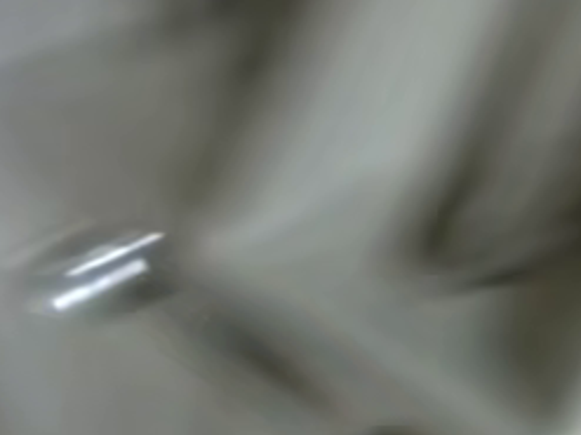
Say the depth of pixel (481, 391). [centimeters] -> 19.7 cm
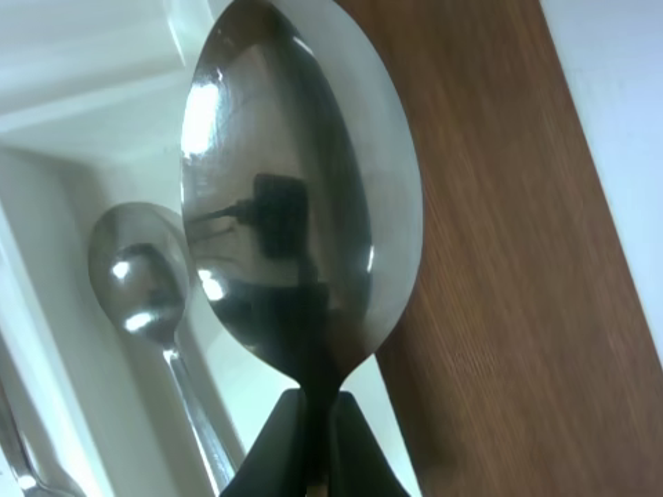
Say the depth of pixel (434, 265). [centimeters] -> 26.2 cm
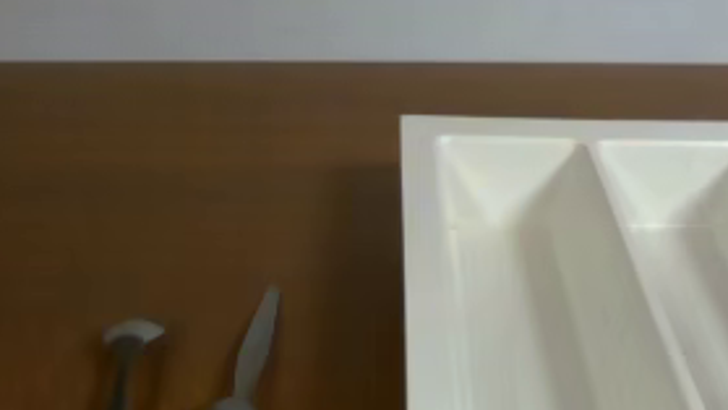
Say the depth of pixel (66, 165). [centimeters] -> 49.3 cm
